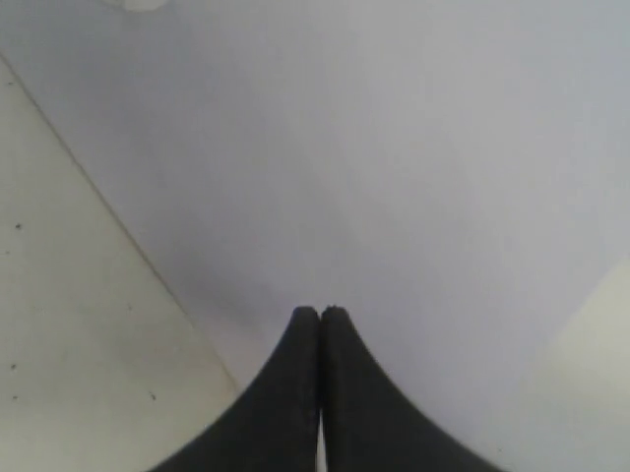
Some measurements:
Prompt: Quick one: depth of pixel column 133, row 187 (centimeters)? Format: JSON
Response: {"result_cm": 11.8}

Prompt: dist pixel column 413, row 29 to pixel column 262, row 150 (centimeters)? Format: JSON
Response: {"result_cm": 6.9}

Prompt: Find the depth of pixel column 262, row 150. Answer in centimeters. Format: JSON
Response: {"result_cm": 13.4}

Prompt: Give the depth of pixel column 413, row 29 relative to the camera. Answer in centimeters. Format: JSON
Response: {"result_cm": 16.0}

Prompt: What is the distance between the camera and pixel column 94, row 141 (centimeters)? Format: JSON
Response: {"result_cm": 11.6}

